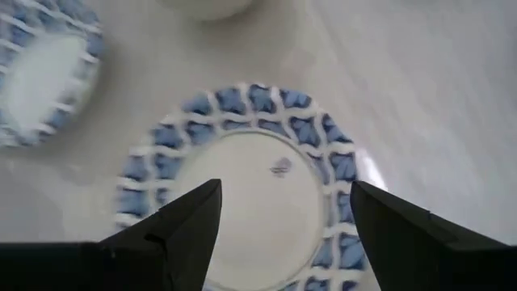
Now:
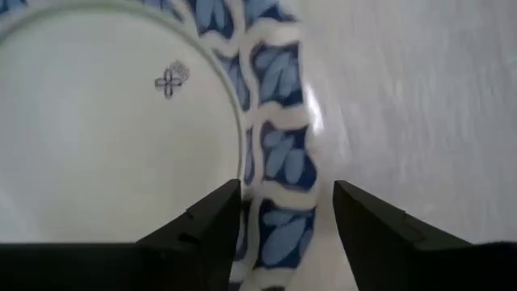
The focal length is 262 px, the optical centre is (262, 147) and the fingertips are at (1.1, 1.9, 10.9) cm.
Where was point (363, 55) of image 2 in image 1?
[397, 153]
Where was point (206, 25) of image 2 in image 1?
[303, 140]
